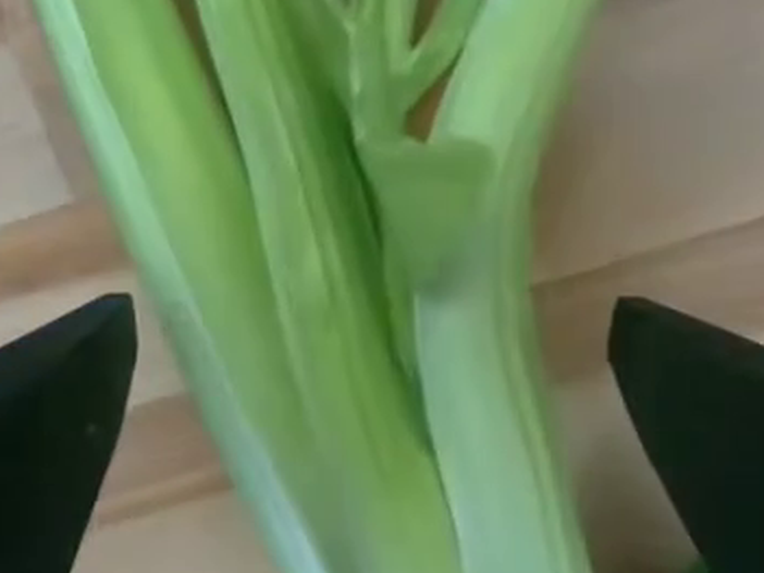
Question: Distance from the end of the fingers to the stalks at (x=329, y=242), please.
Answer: 17 millimetres from the fingertips.

